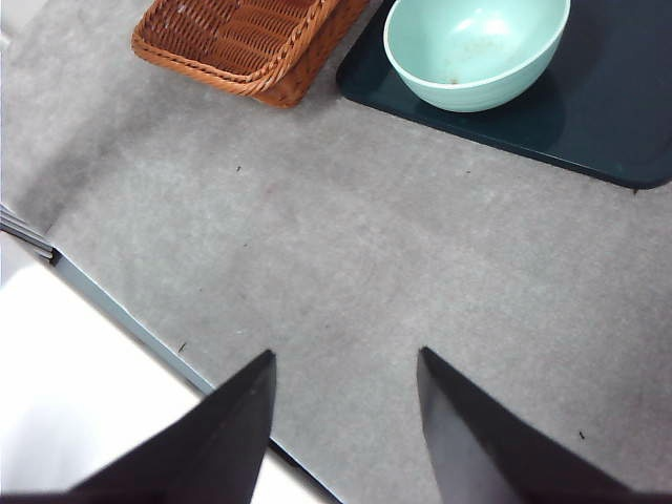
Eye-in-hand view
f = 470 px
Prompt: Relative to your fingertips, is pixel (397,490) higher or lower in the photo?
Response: lower

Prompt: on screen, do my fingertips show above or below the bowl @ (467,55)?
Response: below

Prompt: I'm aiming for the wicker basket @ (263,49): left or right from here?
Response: left

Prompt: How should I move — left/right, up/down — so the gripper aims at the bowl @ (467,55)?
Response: 3.8 in right, 3.2 in up

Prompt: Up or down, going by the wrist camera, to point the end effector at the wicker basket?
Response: up

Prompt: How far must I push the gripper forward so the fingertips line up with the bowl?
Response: about 11.7 in

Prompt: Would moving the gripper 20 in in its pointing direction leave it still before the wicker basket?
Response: no

